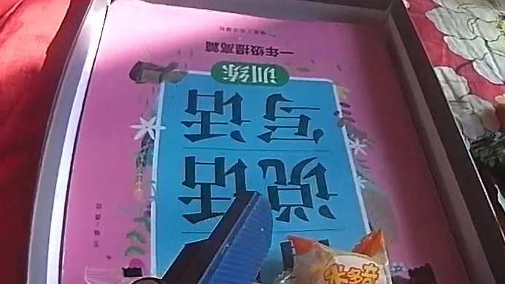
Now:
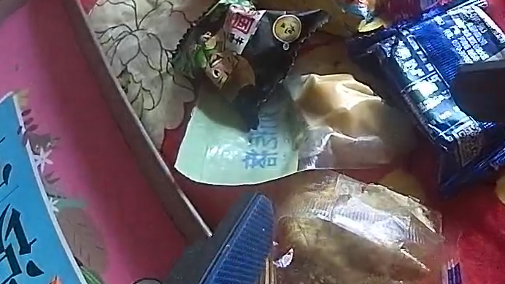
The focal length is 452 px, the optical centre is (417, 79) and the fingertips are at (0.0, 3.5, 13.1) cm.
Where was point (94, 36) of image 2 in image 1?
[437, 97]
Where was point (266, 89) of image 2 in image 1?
out of view
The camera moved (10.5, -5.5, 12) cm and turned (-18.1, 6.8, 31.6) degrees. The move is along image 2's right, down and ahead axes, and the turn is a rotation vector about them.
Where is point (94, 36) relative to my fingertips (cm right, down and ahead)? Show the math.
In image 1: (437, 97)
Lens distortion: too large to triangulate
Depth: about 15.4 cm
Right of the camera: about -13.6 cm
Down from the camera: about -1.8 cm
From the fingertips = (right, down, depth) - fingertips = (-13.6, -1.8, 15.4) - (0.0, 3.5, 13.1) = (-13.6, -5.3, 2.3) cm
Between the fingers? no
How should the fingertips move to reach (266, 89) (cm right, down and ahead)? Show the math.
In image 1: out of view, so can't triangulate
Depth: about 15.7 cm
Right of the camera: about -5.4 cm
Down from the camera: about 0.4 cm
From the fingertips = (right, down, depth) - fingertips = (-5.4, 0.4, 15.7) - (0.0, 3.5, 13.1) = (-5.4, -3.1, 2.6) cm
Between the fingers? no
